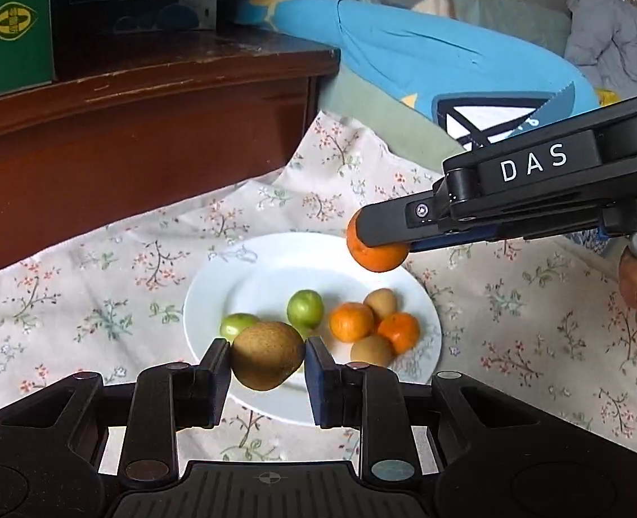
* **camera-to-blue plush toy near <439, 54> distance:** 354 mm
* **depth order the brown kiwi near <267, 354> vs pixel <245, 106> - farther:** pixel <245, 106>
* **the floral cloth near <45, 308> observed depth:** 301 mm
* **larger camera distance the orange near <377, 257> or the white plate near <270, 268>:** the white plate
